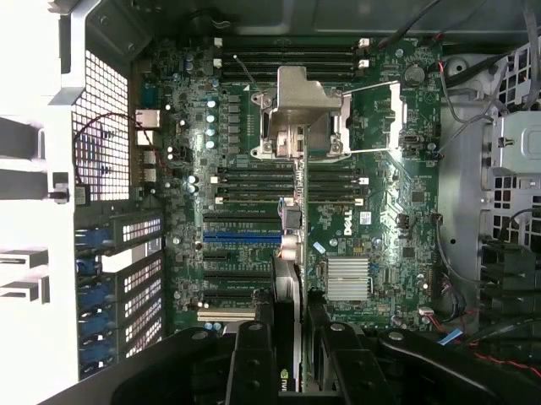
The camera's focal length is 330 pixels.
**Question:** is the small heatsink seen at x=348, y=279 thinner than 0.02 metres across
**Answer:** No.

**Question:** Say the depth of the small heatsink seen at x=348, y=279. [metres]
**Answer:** 0.345 metres.

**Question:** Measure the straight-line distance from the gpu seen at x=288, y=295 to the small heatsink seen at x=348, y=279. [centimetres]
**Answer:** 21.8 centimetres.

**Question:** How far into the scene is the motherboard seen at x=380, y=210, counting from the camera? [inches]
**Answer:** 13.6 inches.

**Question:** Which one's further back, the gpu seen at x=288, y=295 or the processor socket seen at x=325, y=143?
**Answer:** The processor socket.

